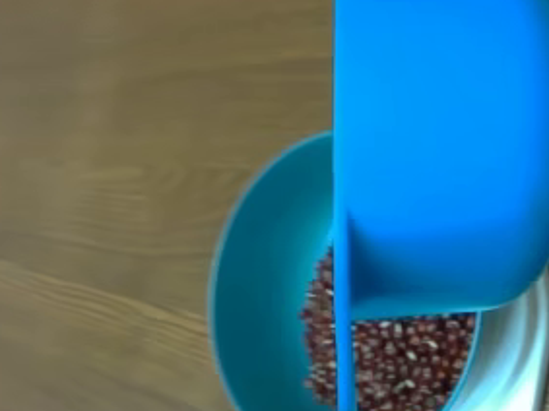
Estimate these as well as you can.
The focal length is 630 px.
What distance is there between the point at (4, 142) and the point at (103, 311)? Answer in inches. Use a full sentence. The direct distance between the point at (4, 142) and the point at (103, 311) works out to 12.2 inches.
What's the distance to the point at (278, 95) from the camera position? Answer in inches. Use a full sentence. Along the camera's viewing axis, the point at (278, 95) is 20.0 inches out.
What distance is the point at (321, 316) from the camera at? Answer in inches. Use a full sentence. From the lens, the point at (321, 316) is about 14.7 inches away.
